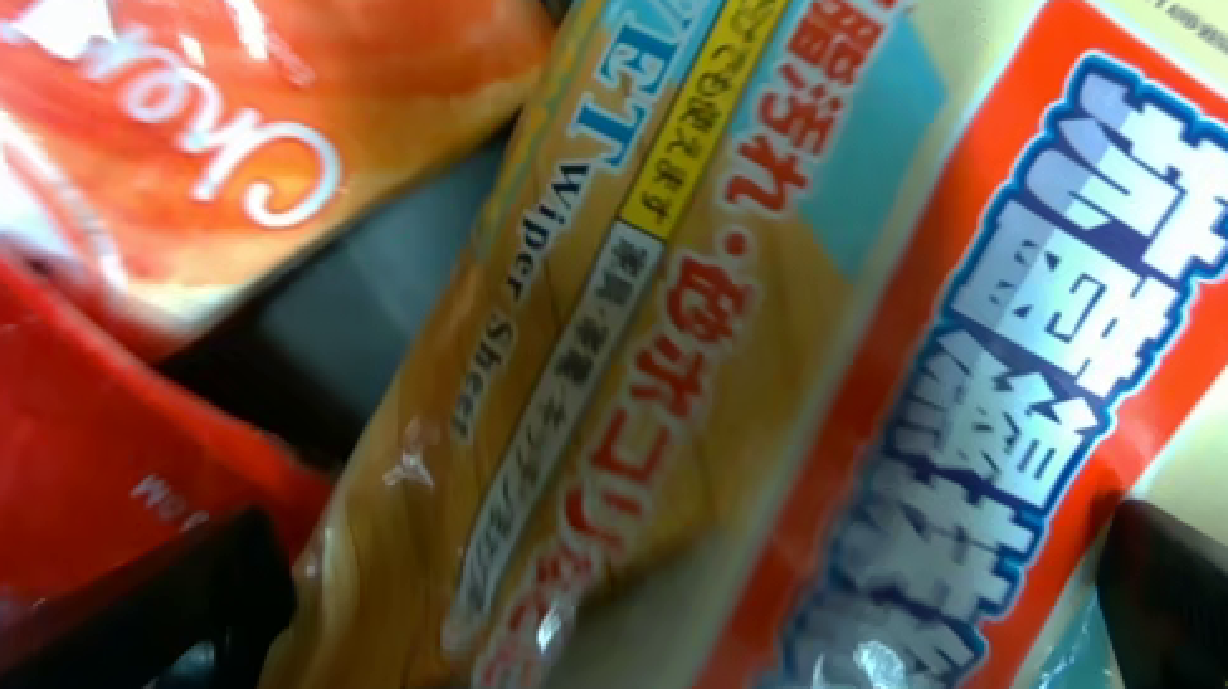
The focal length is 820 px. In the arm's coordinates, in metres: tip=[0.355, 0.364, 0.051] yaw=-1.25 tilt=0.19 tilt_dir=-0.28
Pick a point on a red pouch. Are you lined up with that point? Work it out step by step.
Red pouch: pixel (64, 458)
Spot straight below the gripper: (685, 545)
Offset right in the picture ≈ -0.070 m
Offset up in the picture ≈ 0.012 m
Picture right, in the arm's axes = (cos(yaw), sin(yaw)) = (cos(-1.25), sin(-1.25)) = (0.315, -0.949)
Picture up, in the arm's axes = (-sin(yaw), cos(yaw)) = (0.949, 0.315)
Move = offset right × picture right + offset up × picture up = -0.070 × (0.315, -0.949) + 0.012 × (0.949, 0.315) = (-0.011, 0.070) m
Goal = tip + move = (0.355, 0.364) + (-0.011, 0.070) = (0.344, 0.434) m
Length of the move = √((-0.011)² + 0.070²) = 0.071 m
Lined up (within 0.02 m)? 0.071 ≥ 0.02, so no
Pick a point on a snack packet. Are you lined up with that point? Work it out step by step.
Snack packet: pixel (325, 13)
Spot straight below the gripper: (685, 545)
Offset right in the picture ≈ -0.037 m
Offset up in the picture ≈ 0.060 m
Picture right, in the arm's axes = (cos(yaw), sin(yaw)) = (cos(-1.25), sin(-1.25)) = (0.315, -0.949)
Picture up, in the arm's axes = (-sin(yaw), cos(yaw)) = (0.949, 0.315)
Move = offset right × picture right + offset up × picture up = -0.037 × (0.315, -0.949) + 0.060 × (0.949, 0.315) = (0.045, 0.054) m
Goal = tip + move = (0.355, 0.364) + (0.045, 0.054) = (0.400, 0.418) m
Length of the move = √(0.045² + 0.054²) = 0.070 m
Lined up (within 0.02 m)? 0.070 ≥ 0.02, so no
